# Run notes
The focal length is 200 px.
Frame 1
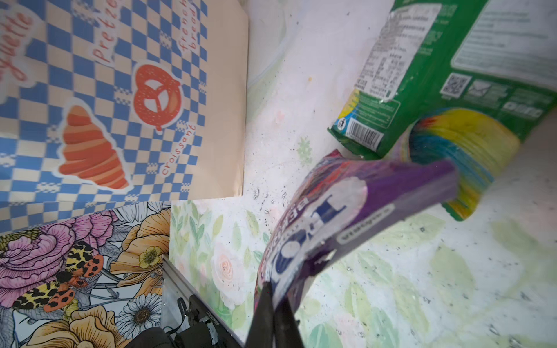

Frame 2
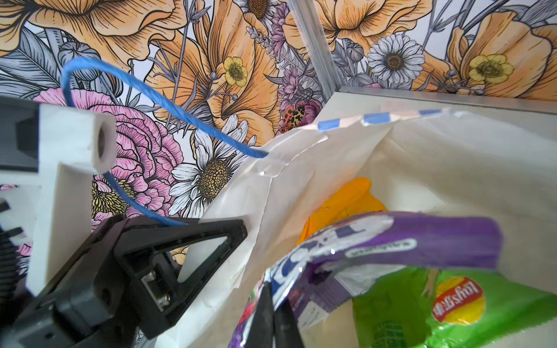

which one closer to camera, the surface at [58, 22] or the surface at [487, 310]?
The surface at [487, 310]

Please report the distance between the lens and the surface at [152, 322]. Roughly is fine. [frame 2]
124 millimetres

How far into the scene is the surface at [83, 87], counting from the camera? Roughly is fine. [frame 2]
323 millimetres

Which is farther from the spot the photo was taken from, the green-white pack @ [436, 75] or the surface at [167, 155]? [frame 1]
The surface at [167, 155]

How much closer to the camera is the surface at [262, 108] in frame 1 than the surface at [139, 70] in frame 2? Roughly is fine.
54 millimetres

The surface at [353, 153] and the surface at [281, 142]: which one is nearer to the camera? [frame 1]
The surface at [353, 153]

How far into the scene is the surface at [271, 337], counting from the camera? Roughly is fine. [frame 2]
63 millimetres

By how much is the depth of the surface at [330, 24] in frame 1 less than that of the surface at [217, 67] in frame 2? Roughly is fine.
206 millimetres

